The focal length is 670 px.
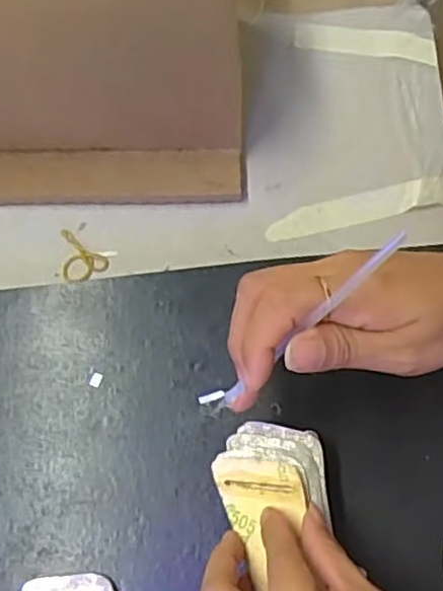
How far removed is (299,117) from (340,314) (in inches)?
8.85

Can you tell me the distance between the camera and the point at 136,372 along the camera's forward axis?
1.283 feet

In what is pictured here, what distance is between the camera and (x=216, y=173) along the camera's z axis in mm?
445

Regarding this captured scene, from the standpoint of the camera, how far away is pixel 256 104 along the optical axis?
1.555ft

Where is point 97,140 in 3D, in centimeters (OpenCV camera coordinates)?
(-7.4, -9.3, 44.3)

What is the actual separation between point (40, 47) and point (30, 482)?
0.23m

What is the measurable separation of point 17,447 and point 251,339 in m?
0.17

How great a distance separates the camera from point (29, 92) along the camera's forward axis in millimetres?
411

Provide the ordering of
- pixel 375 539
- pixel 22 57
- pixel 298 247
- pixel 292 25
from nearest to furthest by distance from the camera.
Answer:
pixel 375 539 → pixel 22 57 → pixel 298 247 → pixel 292 25

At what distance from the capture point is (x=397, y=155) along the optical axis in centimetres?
44.5

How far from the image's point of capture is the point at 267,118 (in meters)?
0.47

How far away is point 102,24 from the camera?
384 mm

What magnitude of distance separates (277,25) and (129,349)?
0.818ft

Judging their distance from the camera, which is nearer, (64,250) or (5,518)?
(5,518)

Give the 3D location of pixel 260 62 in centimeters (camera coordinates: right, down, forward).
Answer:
(2.8, -15.4, 48.2)

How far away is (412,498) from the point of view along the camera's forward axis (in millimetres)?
359

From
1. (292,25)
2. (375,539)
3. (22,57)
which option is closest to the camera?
(375,539)

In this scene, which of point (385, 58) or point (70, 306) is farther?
point (385, 58)

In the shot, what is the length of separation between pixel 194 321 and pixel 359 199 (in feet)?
0.45

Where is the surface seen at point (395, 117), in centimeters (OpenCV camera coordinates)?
(11.6, -11.5, 45.4)

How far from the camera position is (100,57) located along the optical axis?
15.66 inches

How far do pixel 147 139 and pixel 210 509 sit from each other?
0.23 metres
